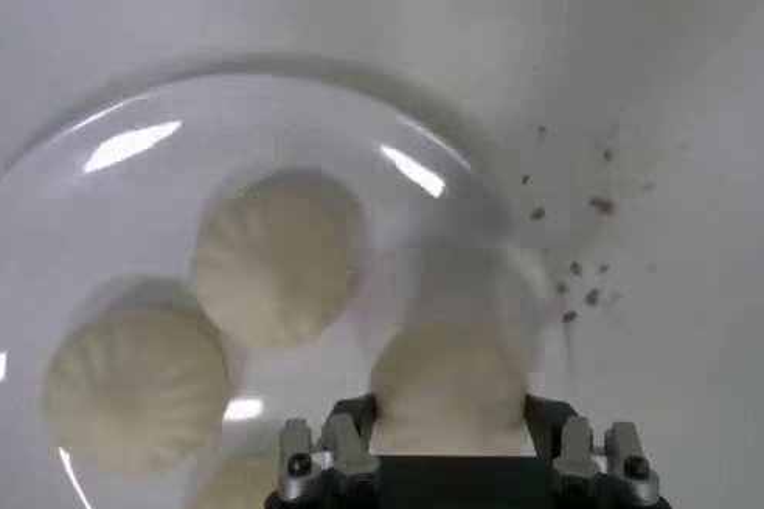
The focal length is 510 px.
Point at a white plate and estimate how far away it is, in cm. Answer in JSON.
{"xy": [73, 244], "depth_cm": 24.8}
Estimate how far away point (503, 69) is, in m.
0.294
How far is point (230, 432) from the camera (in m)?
0.272
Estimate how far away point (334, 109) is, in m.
0.255
